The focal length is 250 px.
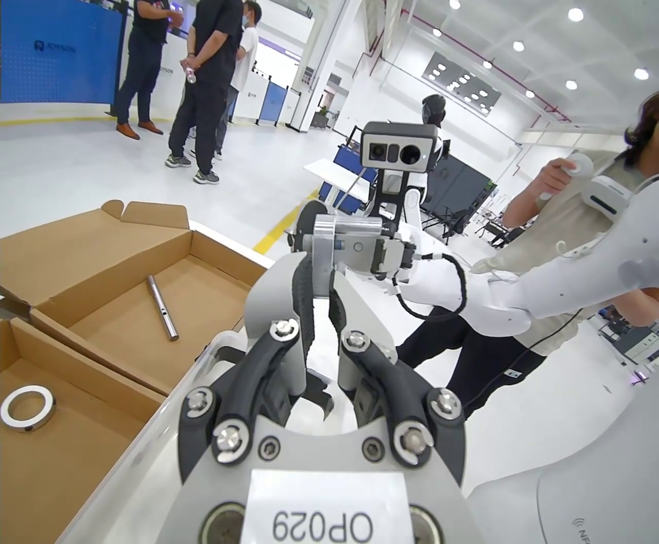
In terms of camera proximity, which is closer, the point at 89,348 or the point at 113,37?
the point at 89,348

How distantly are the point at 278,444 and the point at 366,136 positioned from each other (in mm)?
243

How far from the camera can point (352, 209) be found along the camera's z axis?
3.158 metres

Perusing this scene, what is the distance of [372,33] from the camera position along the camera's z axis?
5.406 meters

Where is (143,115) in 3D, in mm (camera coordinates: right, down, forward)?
(-1937, -1771, 2553)

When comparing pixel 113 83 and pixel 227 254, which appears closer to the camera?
pixel 227 254

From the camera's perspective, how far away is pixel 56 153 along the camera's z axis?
5.405ft

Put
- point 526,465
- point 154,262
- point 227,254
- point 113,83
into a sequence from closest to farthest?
point 154,262
point 227,254
point 526,465
point 113,83

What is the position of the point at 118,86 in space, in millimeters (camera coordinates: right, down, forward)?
(-2166, -2036, 2426)

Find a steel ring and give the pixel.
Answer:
(27, 407)

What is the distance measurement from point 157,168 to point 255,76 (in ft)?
10.959

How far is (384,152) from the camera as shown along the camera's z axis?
228 millimetres

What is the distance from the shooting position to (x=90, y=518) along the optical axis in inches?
6.18

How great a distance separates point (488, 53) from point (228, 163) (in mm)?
6045

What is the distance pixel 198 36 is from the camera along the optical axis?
1641 mm

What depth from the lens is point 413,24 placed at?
16.785 feet

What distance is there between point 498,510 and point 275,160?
14.346 ft

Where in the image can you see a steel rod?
[161, 308]

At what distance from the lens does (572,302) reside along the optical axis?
37.8cm
